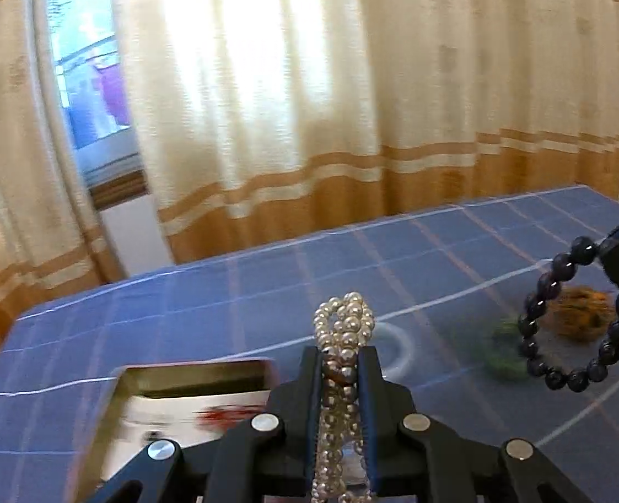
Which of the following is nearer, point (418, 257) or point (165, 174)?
point (418, 257)

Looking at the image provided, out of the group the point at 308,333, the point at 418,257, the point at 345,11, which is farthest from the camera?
the point at 345,11

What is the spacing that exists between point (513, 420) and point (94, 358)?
1.408 ft

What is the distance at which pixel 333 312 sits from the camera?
148 mm

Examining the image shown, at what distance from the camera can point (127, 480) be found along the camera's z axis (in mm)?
54

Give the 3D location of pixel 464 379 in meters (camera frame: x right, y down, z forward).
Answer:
(0.127, 0.105, 0.243)

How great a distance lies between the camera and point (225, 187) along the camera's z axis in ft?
2.34

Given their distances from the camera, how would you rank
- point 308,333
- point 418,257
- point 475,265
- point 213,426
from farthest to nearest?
point 418,257, point 475,265, point 308,333, point 213,426

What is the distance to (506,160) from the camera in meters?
0.96

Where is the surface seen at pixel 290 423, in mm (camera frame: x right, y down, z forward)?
(-6, 45, 81)

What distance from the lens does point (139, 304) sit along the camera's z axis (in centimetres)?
40.5

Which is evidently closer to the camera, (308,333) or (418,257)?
(308,333)

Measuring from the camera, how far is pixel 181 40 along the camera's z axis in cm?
58.8

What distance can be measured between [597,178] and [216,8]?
1.40 metres

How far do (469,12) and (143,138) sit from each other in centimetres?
83.9

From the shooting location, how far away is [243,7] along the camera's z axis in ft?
1.87

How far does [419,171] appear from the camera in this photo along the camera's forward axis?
83.5 centimetres

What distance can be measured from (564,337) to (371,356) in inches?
10.55

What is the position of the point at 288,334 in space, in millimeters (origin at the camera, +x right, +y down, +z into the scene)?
(-21, 82, 329)

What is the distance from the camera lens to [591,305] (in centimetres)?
24.7

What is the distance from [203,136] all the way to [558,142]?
3.754 ft

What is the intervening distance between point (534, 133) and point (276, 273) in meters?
1.01
